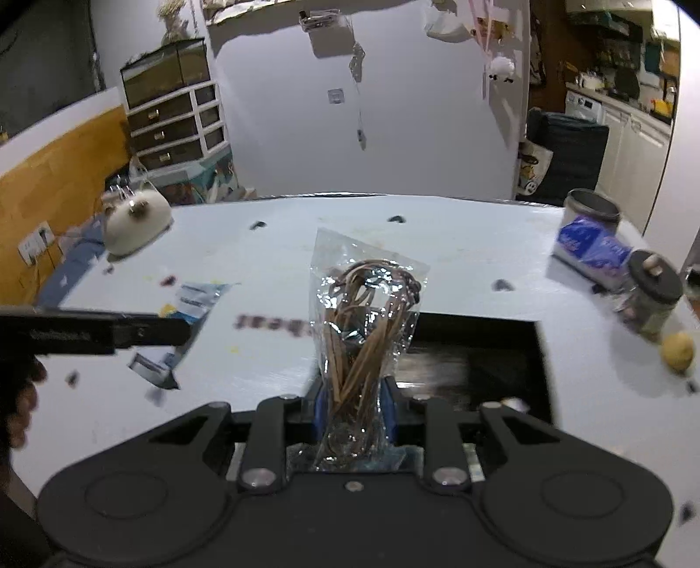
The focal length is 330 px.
In this picture, how far from the camera is point 353,422?
Answer:
Approximately 13.3 cm.
Depth reading at point 136,255?
Answer:
The depth is 57.8 cm.
Is point 130,522 nearer to the point the photo was taken from than point 489,57? Write 1 for yes and 0 for no.
Answer:
1
Tell me how far into the scene point 470,183 sits, measured from the camera.
Answer:
About 115.4 cm.
Work out which of point 587,90 and point 270,230 is closer to the camera.
Answer:
Looks like point 270,230.
Between point 489,57 and point 136,255, what's the distance?
Answer:
Roughly 118.2 cm in a straight line.
